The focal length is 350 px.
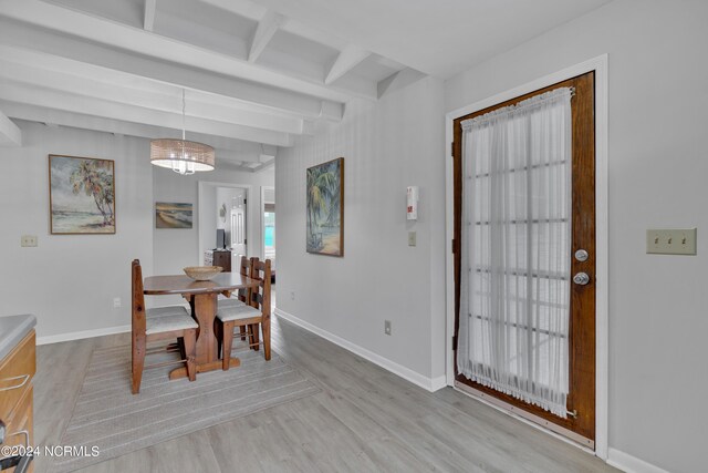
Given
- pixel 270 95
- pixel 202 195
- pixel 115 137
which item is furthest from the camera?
pixel 202 195

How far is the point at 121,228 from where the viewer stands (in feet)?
13.5

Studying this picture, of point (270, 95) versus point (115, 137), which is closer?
point (270, 95)

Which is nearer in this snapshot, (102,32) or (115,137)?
(102,32)

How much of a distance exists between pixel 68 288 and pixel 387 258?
3581 millimetres

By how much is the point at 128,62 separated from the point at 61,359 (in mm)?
2743

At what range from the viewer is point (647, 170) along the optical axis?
1675mm

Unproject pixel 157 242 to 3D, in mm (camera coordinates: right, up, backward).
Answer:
(-3129, -88, -5512)

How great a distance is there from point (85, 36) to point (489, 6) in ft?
8.18

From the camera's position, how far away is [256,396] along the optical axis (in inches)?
99.0

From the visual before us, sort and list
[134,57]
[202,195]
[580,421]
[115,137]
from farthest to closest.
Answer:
[202,195] → [115,137] → [134,57] → [580,421]

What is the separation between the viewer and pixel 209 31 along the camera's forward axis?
226 centimetres

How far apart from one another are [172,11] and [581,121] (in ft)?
8.12

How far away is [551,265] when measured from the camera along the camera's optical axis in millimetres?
2021

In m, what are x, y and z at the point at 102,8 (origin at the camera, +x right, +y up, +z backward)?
(-1.38, 1.25, -1.89)

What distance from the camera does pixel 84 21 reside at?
2115 mm

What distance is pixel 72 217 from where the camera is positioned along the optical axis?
384 centimetres

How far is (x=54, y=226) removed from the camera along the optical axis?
3.75 metres

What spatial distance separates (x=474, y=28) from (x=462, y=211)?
45.3 inches

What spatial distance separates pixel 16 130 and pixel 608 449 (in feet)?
17.8

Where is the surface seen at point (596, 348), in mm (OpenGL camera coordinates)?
(1292, -595, -1841)

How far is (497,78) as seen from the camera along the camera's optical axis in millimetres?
2320

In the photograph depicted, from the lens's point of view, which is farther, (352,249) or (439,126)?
(352,249)
